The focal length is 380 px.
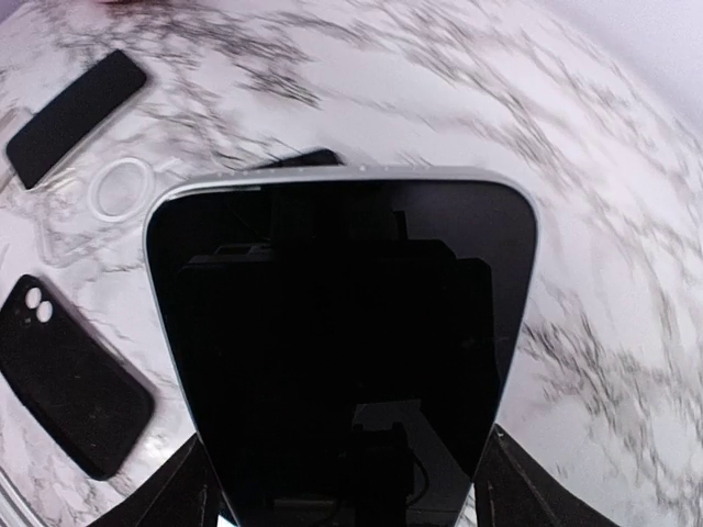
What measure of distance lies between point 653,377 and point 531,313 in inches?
5.39

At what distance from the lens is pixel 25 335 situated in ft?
0.69

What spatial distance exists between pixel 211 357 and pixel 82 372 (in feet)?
0.67

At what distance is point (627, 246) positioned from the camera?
26.0 centimetres

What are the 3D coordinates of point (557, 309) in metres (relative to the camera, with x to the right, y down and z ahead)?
(0.154, 0.034, 0.240)

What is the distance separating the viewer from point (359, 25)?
31.4cm

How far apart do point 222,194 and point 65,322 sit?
23.6 centimetres

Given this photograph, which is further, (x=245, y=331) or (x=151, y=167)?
(x=151, y=167)

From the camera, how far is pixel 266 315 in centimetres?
7.1

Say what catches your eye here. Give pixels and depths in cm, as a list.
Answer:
- dark-screened phone [342, 351]: 7.4 cm
- ringed case [115, 187]: 25.0 cm

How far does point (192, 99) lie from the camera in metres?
0.28

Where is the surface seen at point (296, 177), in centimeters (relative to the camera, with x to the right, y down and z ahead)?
(-0.8, -1.5, 6.5)

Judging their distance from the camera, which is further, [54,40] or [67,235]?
[54,40]

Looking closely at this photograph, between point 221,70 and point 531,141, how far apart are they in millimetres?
272

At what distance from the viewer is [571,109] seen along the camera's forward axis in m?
0.30

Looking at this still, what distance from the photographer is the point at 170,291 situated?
68 millimetres

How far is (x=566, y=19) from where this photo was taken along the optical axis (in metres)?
0.36

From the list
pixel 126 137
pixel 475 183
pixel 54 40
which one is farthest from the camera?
pixel 54 40
